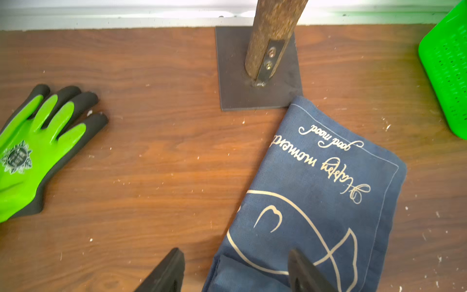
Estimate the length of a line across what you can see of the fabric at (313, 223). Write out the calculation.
Actual size ≈ 22.1 cm
Endpoints: (247, 191), (384, 258)
Apparent size = sqrt((384 - 247)^2 + (258 - 191)^2) = 153 px
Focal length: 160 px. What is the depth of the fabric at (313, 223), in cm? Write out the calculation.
Distance = focal length * actual size / apparent size = 160 * 22.1 / 153 = 23.1 cm
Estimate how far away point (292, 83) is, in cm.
28.4
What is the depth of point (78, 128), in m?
0.226
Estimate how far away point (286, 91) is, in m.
0.281
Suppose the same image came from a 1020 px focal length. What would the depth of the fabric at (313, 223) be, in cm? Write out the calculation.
Distance = focal length * actual size / apparent size = 1020 * 22.1 / 153 = 147.3 cm
